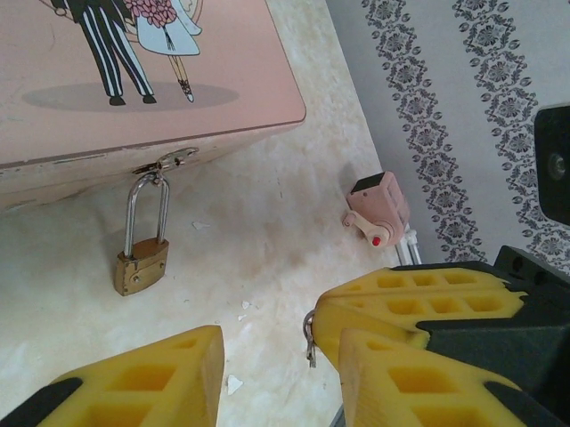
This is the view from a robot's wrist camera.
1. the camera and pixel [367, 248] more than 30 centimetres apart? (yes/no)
Yes.
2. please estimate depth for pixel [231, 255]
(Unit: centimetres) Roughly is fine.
28 centimetres.
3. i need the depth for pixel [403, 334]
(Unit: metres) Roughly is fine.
0.10 metres.
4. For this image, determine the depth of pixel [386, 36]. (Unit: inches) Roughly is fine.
25 inches.
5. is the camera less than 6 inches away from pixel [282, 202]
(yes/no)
No.
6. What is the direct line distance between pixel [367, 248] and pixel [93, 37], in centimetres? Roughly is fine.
42 centimetres.
